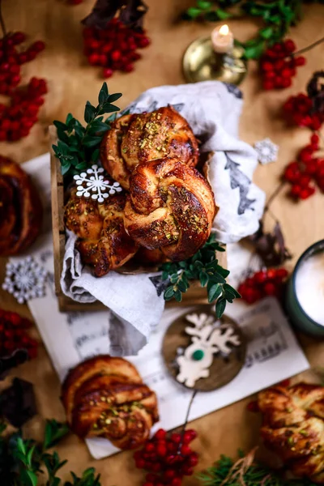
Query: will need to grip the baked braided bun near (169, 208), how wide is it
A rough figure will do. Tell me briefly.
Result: I'd say 9 centimeters.
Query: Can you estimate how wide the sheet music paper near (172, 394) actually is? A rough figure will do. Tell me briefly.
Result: That'd be about 25 centimeters.
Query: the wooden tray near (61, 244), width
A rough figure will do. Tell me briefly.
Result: Maybe 16 centimeters.
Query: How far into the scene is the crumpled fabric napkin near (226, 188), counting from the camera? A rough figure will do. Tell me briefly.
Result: 75 centimeters from the camera.
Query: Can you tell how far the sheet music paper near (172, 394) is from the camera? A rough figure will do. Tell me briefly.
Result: 84 centimeters.
